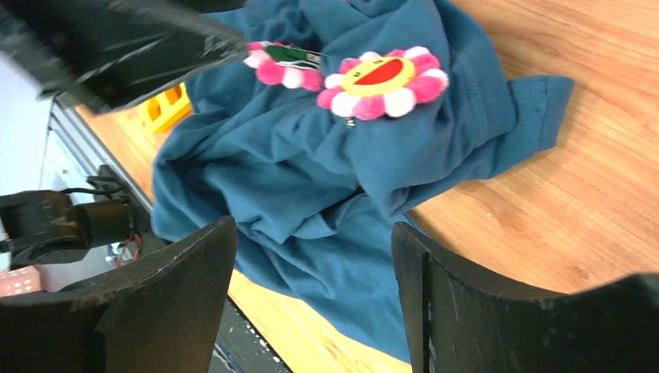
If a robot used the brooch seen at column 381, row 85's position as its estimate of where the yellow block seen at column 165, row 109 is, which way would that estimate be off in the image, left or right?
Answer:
right
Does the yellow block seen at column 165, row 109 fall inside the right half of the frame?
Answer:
no
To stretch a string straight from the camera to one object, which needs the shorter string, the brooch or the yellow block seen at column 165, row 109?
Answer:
the brooch
